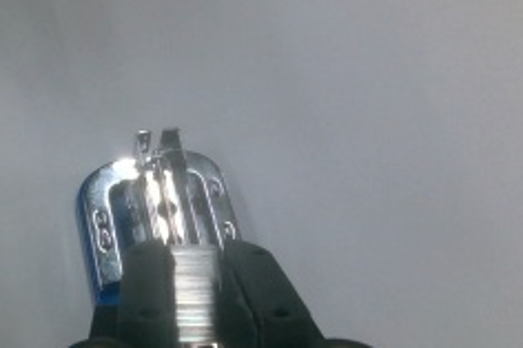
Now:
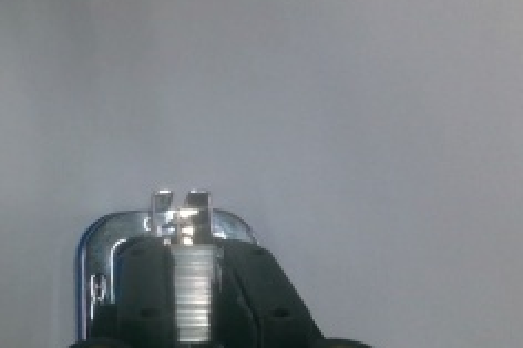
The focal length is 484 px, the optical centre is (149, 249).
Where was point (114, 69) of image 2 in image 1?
[81, 57]
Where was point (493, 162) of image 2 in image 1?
[398, 89]
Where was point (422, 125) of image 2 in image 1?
[337, 67]
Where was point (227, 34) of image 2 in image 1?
[169, 17]
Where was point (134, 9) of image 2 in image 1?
[89, 8]
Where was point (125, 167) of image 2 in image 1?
[104, 133]
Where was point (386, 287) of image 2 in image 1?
[330, 195]
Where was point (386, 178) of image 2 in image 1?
[316, 112]
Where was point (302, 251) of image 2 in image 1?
[259, 178]
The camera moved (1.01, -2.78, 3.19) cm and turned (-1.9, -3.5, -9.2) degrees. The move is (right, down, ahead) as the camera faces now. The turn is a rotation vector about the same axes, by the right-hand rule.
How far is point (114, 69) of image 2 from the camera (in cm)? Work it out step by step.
In image 1: (81, 57)
Lens distortion: small
Corrected for the turn = (81, 57) rotated by (1.9, 3.5, 9.2) degrees = (143, 33)
Shift in y = 33 - 69 = -36 px
Pixels from centre = 33 - 249 = -216 px
Depth = (focal length · move down - pixels from centre · move ahead) / shift = (484 · (-2.78) - (-216) · 3.19) / (-36) = (-1345.52 - (-689.04)) / (-36) = -656.48 / (-36) = 18.2 cm
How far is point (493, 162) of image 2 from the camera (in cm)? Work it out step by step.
In image 1: (398, 89)
Lens distortion: small
Corrected for the turn = (398, 89) rotated by (1.9, 3.5, 9.2) degrees = (465, 111)
Shift in y = 111 - 162 = -51 px
Pixels from centre = 111 - 249 = -138 px
Depth = (focal length · move down - pixels from centre · move ahead) / shift = (484 · (-2.78) - (-138) · 3.19) / (-51) = (-1345.52 - (-440.22)) / (-51) = -905.3 / (-51) = 17.8 cm
